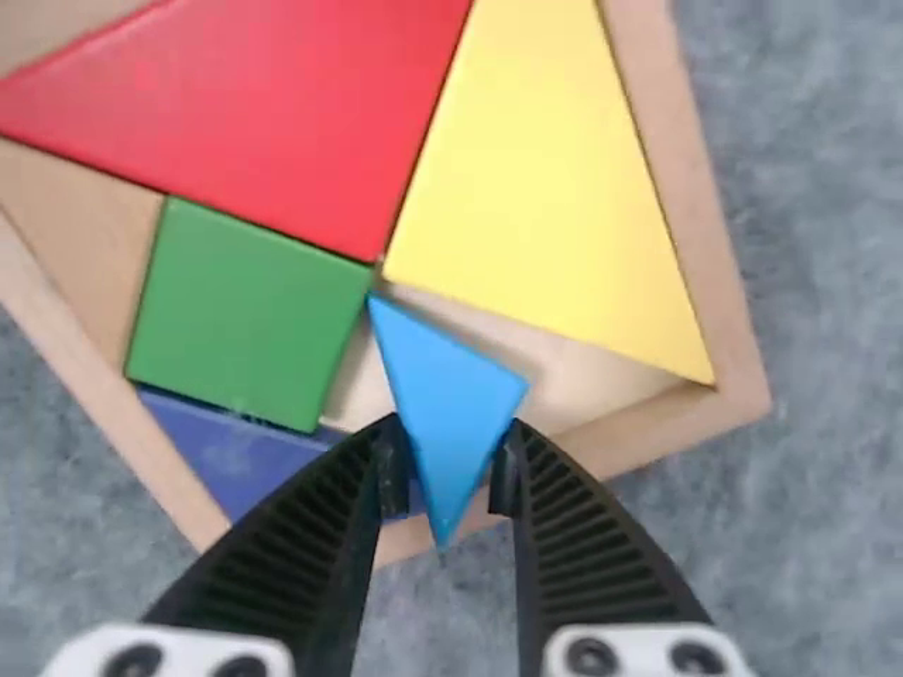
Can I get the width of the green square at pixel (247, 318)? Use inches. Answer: 1.4
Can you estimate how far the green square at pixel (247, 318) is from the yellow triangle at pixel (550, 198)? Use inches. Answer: 2.3
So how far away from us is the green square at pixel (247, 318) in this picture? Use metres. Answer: 0.117
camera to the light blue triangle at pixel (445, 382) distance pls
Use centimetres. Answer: 11.9
